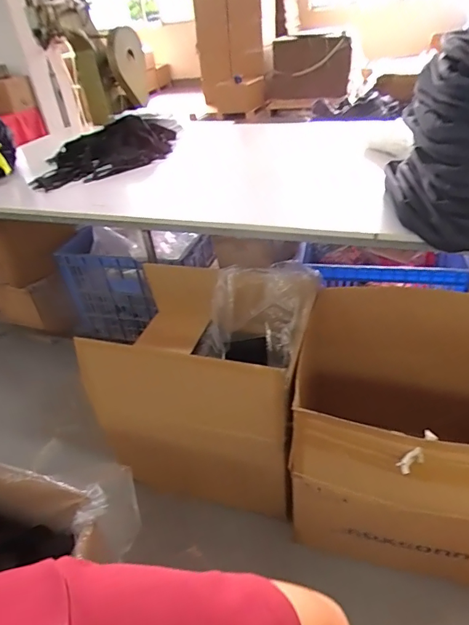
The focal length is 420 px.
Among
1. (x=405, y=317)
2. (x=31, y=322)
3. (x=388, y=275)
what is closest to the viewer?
(x=405, y=317)

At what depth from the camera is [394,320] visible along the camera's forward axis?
4.324 ft

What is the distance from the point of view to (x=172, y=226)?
143.6 cm

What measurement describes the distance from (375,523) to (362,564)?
26.0 cm

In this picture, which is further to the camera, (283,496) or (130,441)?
(130,441)

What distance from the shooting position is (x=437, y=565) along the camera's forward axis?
109.5 cm

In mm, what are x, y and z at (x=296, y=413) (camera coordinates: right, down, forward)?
(139, 226, 950)

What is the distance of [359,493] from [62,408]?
4.240 feet

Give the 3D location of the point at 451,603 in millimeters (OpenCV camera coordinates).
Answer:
(559, 749, 1091)

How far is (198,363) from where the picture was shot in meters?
1.075

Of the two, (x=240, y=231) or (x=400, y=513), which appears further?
(x=240, y=231)

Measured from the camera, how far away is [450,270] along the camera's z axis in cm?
153.0

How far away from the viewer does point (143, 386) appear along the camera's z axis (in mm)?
1188

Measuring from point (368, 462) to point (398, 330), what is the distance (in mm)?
524

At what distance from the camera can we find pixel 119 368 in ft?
3.843

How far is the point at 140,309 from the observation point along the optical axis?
202.6 cm

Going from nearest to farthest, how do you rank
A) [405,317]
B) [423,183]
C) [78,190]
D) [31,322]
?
[423,183]
[405,317]
[78,190]
[31,322]

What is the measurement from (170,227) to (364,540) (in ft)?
3.629

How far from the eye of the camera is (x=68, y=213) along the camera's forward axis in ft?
5.082

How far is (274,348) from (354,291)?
30.8cm

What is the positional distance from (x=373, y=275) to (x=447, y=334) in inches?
15.45

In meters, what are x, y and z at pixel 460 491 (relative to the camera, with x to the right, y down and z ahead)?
(0.482, 0.382, 0.902)

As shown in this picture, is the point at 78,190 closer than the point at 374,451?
No
